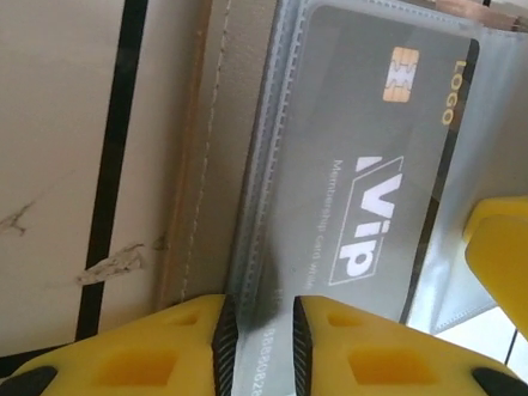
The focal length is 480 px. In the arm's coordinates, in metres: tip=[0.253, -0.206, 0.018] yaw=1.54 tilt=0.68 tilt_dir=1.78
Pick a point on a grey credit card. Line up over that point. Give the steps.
Grey credit card: at (356, 135)
Where the gripper would land: (260, 313)
Error right in the image ≈ 0.022 m
Error up in the image ≈ 0.034 m
Image right, in the arm's axes = (cos(yaw), sin(yaw)) = (cos(1.54), sin(1.54)) = (0.031, 1.000)
Image up, in the arm's axes = (-sin(yaw), cos(yaw)) = (-1.000, 0.031)
Move = error right * image right + error up * image up = 0.022 * (0.031, 1.000) + 0.034 * (-1.000, 0.031) = (-0.033, 0.023) m
Goal = tip + move = (0.253, -0.206) + (-0.033, 0.023) = (0.220, -0.183) m
Distance to move = sqrt((-0.033)^2 + 0.023^2) = 0.040 m
Lined up to begin with (within 0.02 m)? 0.040 >= 0.02, so no
